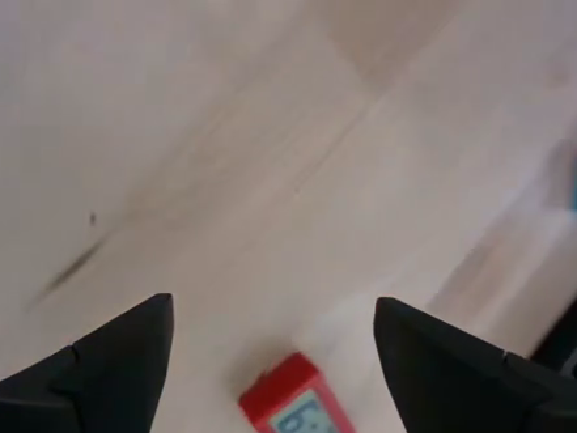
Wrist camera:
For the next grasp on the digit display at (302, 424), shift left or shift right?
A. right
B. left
A. right
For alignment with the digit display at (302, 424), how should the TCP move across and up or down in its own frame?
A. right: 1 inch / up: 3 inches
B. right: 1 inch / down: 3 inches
B. right: 1 inch / down: 3 inches
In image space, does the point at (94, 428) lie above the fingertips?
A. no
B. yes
A. no
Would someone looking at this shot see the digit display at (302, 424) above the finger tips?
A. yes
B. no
B. no
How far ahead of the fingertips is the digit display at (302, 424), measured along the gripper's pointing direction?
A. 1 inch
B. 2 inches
B. 2 inches
